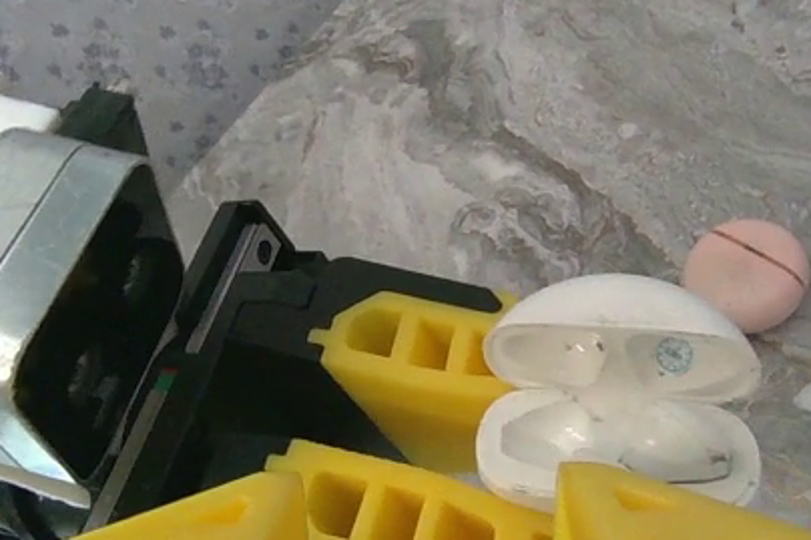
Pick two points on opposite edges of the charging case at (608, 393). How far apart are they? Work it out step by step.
Actual span ~ 4.1 cm
Edge pixels: (510, 393), (751, 393)
Span in pixels = 751 - 510 = 241 px
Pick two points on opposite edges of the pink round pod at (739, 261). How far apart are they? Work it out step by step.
Actual span ~ 4.6 cm
Edge pixels: (706, 237), (798, 304)
Span in pixels = sqrt((798 - 706)**2 + (304 - 237)**2) = 114 px
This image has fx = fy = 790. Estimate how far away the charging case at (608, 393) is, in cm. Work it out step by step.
Depth = focal length * actual span / span in pixels = 790 * 4.1 / 241 = 13.4 cm
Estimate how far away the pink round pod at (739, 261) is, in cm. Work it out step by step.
Depth = focal length * actual span / span in pixels = 790 * 4.6 / 114 = 31.9 cm
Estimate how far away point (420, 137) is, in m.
0.525
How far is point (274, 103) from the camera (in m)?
0.664
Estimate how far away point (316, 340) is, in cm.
15.4
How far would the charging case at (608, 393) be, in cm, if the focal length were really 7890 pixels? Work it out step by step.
Depth = focal length * actual span / span in pixels = 7890 * 4.1 / 241 = 134.2 cm
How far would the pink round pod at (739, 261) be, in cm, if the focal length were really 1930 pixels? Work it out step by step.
Depth = focal length * actual span / span in pixels = 1930 * 4.6 / 114 = 77.9 cm
